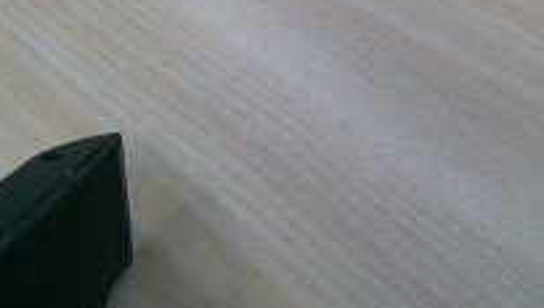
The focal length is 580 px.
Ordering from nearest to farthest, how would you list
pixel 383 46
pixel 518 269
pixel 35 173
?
pixel 35 173
pixel 518 269
pixel 383 46

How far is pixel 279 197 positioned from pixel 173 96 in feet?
0.10

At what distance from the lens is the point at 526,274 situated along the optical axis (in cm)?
9.5

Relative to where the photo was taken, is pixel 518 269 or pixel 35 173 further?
pixel 518 269

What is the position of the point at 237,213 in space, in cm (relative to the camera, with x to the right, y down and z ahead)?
(-0.6, 1.0, 10.5)

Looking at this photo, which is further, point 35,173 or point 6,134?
point 6,134

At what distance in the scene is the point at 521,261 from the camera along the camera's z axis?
9.5 centimetres

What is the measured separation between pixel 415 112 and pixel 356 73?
0.047 ft

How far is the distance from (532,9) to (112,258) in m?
0.09

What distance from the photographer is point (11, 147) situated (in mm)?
116

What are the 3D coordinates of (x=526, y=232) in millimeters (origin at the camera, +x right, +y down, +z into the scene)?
(45, 14, 97)

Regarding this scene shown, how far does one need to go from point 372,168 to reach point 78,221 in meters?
0.05

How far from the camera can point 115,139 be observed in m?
0.08

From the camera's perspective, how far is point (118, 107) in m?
0.12

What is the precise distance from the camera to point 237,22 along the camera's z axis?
12.2 centimetres

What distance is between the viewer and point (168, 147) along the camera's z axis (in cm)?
11.2

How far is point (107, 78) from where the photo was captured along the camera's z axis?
4.71 inches

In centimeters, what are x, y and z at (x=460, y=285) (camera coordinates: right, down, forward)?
(3.2, 2.2, 9.5)

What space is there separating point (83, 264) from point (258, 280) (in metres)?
0.03

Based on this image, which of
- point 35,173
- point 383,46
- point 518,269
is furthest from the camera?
point 383,46

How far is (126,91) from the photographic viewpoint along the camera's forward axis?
118 mm

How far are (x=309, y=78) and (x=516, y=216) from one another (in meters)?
0.05
